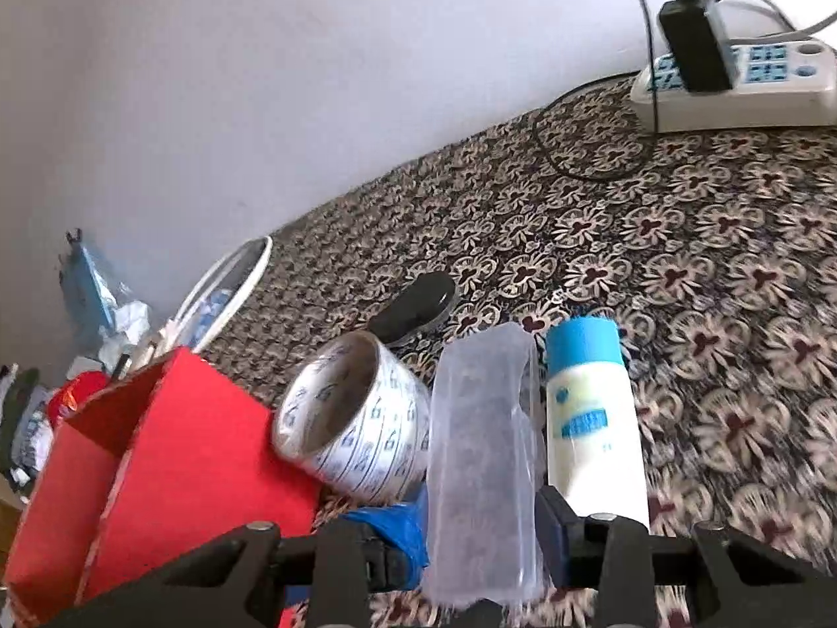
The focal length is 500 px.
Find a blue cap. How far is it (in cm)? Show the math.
Pixel: (579, 340)
Edges: (546, 350), (619, 338)
Apparent size = sqrt((619 - 546)**2 + (350 - 338)**2) = 74 px
True size ~ 3.6 cm
Depth = focal length * true size / apparent size = 500 * 3.6 / 74 = 24.3 cm
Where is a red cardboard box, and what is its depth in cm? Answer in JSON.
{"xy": [164, 462], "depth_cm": 20.4}
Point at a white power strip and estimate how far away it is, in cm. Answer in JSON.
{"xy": [788, 84], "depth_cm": 23.9}
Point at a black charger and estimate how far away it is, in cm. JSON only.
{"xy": [692, 27], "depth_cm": 23.5}
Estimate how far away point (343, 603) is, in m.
0.062
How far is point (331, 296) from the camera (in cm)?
43.6
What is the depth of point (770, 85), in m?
0.247
